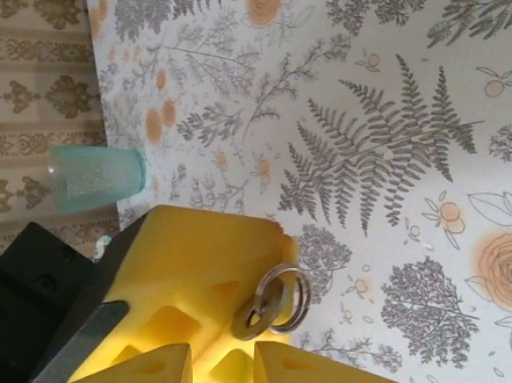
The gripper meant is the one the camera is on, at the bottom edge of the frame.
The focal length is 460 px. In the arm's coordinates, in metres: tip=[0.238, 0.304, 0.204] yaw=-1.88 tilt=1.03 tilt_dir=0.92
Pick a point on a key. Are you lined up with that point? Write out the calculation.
Key: pixel (252, 319)
Going straight down, the gripper lands at: (251, 356)
Gap right in the picture ≈ -0.004 m
Gap up in the picture ≈ 0.006 m
Picture right, in the arm's axes = (cos(yaw), sin(yaw)) = (cos(-1.88), sin(-1.88)) = (-0.304, -0.953)
Picture up, in the arm's axes = (-sin(yaw), cos(yaw)) = (0.953, -0.304)
Move = gap right * picture right + gap up * picture up = -0.004 * (-0.304, -0.953) + 0.006 * (0.953, -0.304) = (0.007, 0.002) m
Target = tip + move = (0.238, 0.304) + (0.007, 0.002) = (0.245, 0.306) m
Length of the move = sqrt(0.007^2 + 0.002^2) = 0.007 m
Lined up (within 0.02 m)? 0.007 < 0.02, so yes
